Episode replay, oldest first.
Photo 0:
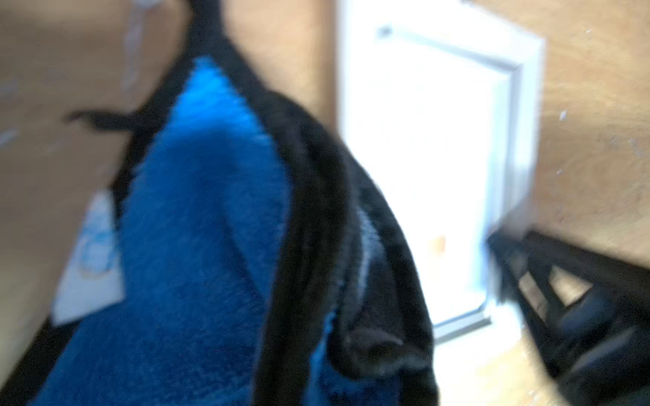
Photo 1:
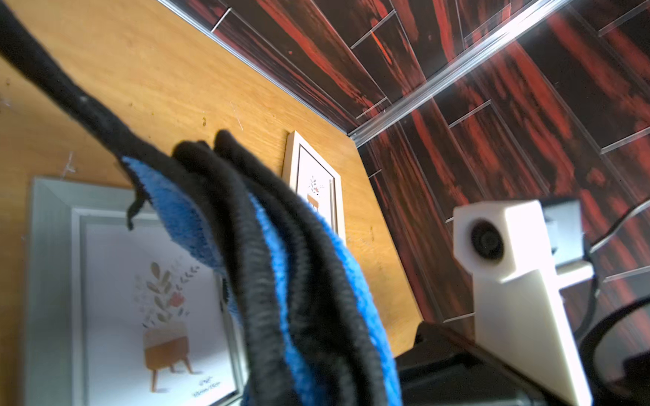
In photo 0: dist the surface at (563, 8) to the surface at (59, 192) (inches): 13.0
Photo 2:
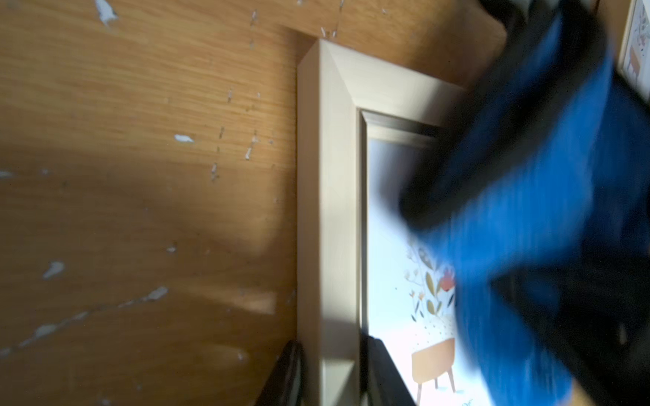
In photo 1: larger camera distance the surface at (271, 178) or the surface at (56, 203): surface at (56, 203)
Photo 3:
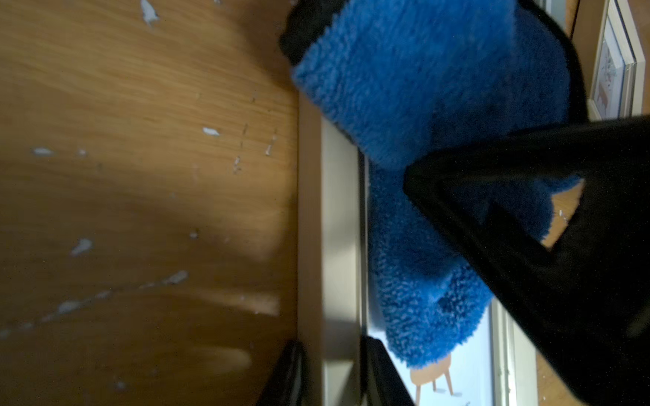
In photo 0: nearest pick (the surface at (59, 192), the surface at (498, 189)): surface at (59, 192)
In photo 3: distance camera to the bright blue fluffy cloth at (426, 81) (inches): 3.2
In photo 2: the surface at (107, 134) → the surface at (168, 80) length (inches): 0.9
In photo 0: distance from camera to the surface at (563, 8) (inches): 7.8
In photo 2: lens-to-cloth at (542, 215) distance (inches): 3.7
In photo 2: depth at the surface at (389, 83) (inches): 3.8
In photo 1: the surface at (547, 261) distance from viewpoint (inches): 3.8
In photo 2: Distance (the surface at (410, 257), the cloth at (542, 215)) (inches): 2.0
